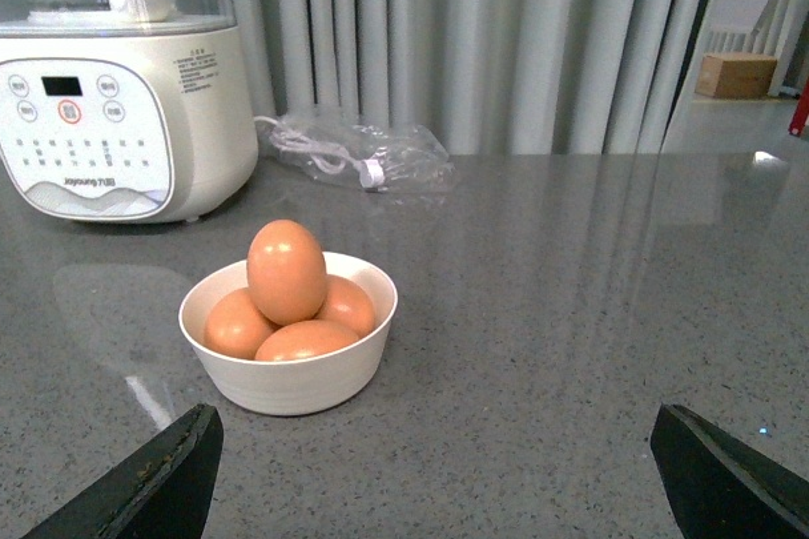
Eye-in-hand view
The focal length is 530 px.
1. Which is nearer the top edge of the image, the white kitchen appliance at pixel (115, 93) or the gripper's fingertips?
the white kitchen appliance at pixel (115, 93)
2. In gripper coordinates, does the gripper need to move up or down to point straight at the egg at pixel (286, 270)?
down
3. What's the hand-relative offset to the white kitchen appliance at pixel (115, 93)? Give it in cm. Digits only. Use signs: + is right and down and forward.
[-21.9, -0.4, 35.8]
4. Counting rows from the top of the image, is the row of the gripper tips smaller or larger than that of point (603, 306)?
larger
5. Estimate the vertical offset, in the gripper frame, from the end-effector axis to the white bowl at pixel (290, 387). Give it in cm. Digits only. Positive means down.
9.4
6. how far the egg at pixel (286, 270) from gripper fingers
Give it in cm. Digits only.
18.4
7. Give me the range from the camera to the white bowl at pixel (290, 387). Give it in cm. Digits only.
25.5
